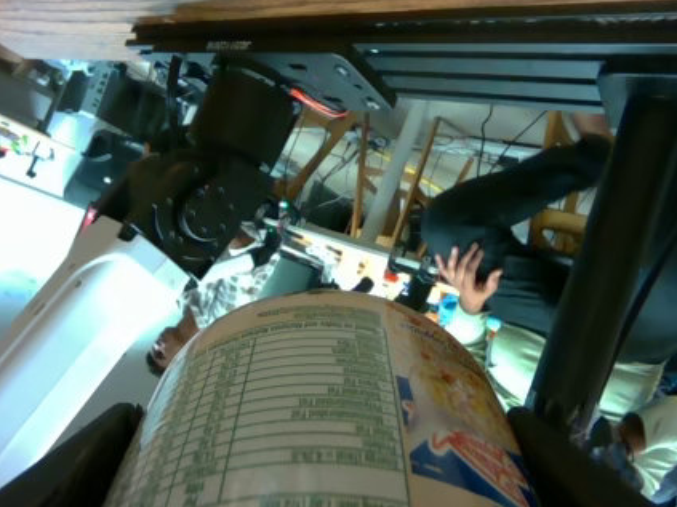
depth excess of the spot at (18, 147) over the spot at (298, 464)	128.5 in
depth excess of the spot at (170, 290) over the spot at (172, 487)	10.9 in
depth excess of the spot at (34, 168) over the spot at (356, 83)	122.0 in
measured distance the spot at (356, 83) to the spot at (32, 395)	10.4 in
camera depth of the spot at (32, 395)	11.7 in
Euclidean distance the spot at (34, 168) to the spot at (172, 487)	155.9 in
